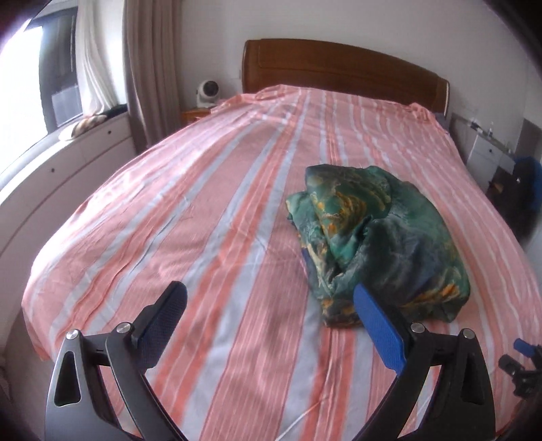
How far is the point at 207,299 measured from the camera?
0.272m

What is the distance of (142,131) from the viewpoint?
59.46 inches

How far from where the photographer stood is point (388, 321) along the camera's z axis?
70 mm

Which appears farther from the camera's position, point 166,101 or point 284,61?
point 166,101

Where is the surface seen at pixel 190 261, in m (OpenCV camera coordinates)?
(-0.127, 0.057, 0.320)

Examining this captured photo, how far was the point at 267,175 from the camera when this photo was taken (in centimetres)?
52.1

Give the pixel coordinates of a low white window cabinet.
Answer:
(68, 159)

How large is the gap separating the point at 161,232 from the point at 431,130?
183.8cm

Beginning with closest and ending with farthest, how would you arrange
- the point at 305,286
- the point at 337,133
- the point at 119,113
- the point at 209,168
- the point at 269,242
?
1. the point at 305,286
2. the point at 269,242
3. the point at 209,168
4. the point at 337,133
5. the point at 119,113

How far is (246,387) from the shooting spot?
18.6 cm

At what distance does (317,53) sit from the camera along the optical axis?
1240mm

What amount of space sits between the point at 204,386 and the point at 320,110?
1314mm

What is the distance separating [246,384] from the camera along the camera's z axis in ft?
0.620

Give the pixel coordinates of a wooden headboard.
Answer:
(339, 64)

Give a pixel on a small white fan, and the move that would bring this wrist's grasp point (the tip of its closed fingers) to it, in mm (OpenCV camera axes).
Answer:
[207, 92], offset (-579, -1275, 1470)

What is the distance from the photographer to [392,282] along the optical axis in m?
0.162

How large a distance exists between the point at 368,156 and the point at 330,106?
2.207ft

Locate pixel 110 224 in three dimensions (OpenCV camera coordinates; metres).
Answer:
(-0.334, -0.003, 0.349)

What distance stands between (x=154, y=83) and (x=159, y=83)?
2.94 inches

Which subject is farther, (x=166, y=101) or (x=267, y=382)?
(x=166, y=101)
